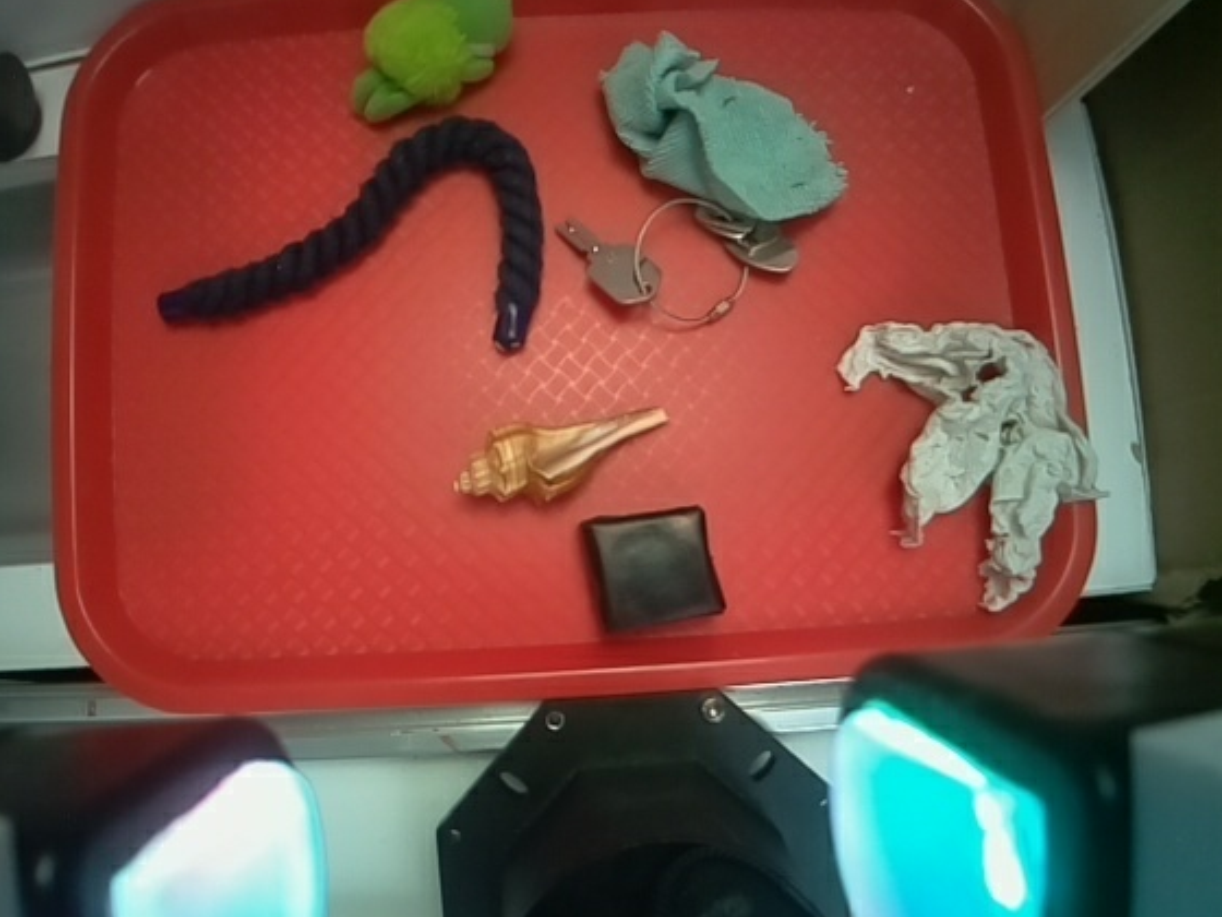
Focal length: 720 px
The blue cloth lies at roughly 0.30 meters from the camera.
The actual length of the blue cloth is close to 0.11 meters.
